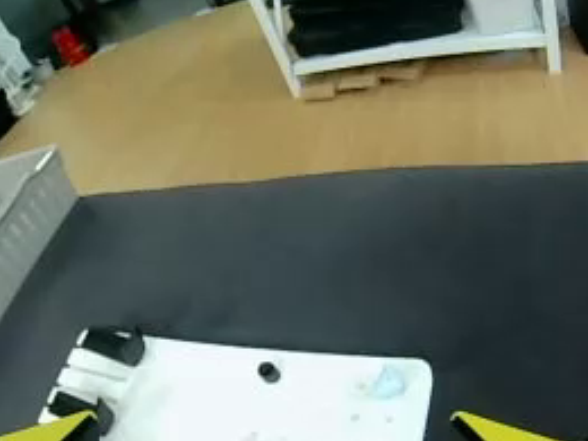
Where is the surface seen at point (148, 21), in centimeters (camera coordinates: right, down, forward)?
(-131.2, -182.7, 395.7)

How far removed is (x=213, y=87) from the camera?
8.408 feet

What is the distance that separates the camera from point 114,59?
3.874m

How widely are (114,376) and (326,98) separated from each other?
1836 mm

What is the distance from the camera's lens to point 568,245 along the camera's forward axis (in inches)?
11.36

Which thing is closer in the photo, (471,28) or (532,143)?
(532,143)

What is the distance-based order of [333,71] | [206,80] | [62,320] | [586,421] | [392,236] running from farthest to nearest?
[206,80] → [333,71] → [62,320] → [392,236] → [586,421]

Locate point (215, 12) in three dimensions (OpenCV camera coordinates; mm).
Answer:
(-642, -1740, 3693)

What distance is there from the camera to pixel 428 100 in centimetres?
177.0

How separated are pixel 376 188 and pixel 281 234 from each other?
88 millimetres

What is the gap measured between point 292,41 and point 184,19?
2351 mm

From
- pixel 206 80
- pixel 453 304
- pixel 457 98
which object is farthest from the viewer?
pixel 206 80

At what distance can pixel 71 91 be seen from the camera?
12.419ft

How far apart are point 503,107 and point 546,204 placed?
1.453 metres

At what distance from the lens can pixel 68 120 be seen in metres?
3.236

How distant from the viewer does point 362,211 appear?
384 millimetres

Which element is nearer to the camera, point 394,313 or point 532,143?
point 394,313

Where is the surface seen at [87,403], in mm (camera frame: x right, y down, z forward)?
(-150, 130, 305)

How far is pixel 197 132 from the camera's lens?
224.8 cm

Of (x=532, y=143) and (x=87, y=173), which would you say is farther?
(x=87, y=173)

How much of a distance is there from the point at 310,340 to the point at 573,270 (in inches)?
7.19

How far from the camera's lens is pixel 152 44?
12.233 feet

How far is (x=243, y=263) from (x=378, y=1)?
173.5cm
